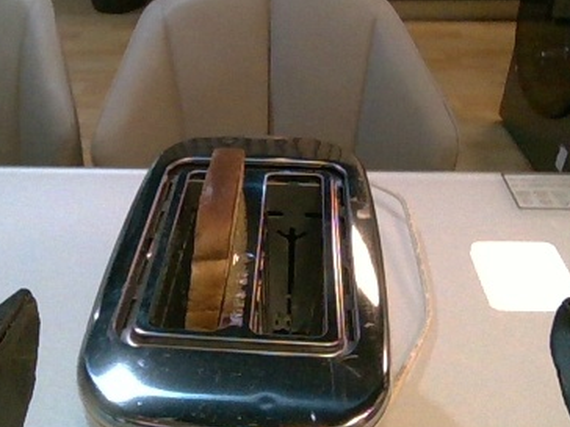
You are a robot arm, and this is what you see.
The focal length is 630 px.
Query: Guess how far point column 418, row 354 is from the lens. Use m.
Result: approx. 0.552 meters
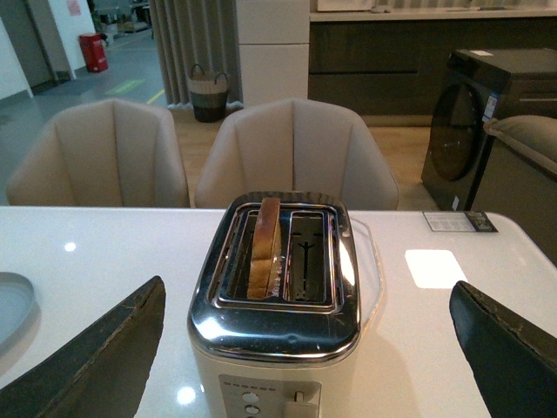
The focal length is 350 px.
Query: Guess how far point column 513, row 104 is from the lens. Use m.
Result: approx. 1.527 meters
